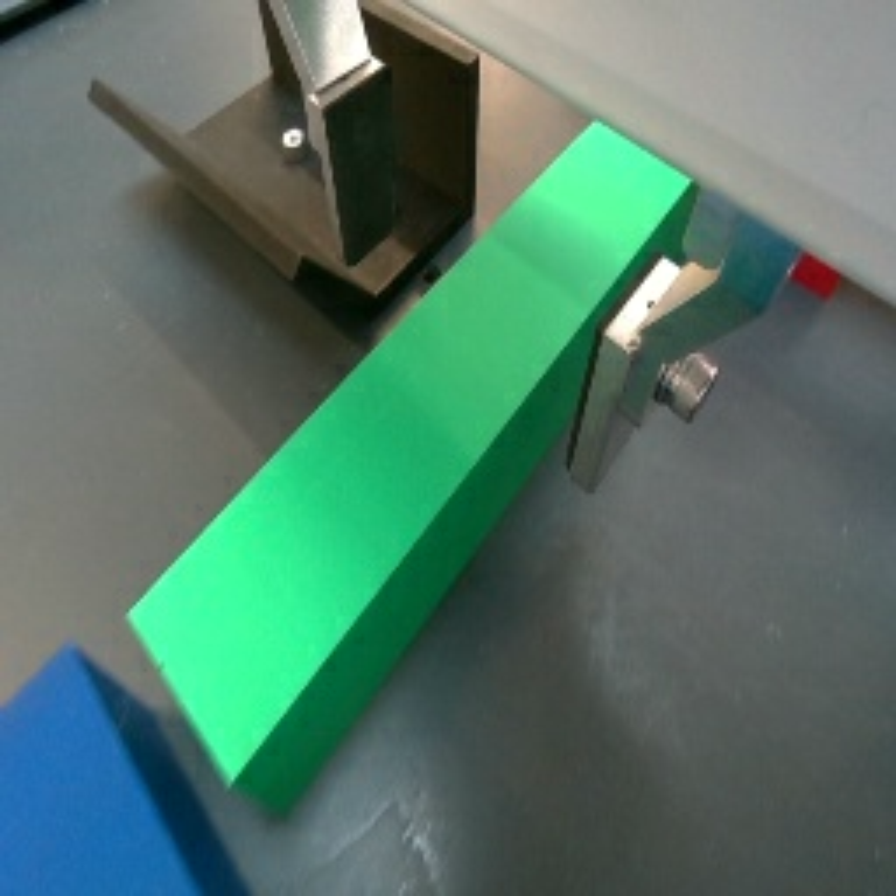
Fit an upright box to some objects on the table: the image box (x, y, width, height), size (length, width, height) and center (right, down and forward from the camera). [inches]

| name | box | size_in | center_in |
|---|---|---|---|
| green rectangular block | [130, 126, 563, 686] | [6.8, 1.6, 1.4] | [0.2, -0.3, 6.1] |

